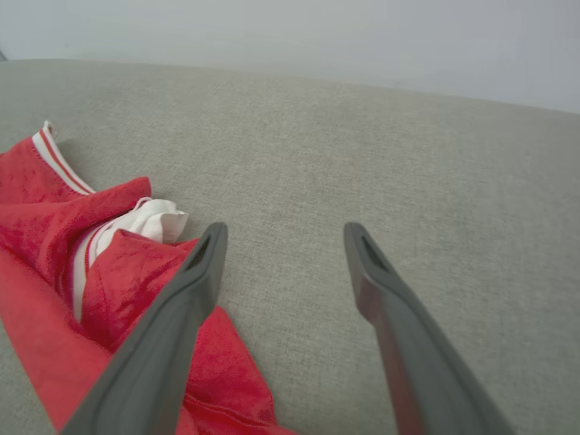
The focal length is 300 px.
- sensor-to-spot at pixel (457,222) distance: 0.23 metres
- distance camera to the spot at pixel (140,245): 0.17 metres
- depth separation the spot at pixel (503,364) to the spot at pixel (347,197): 0.07 metres
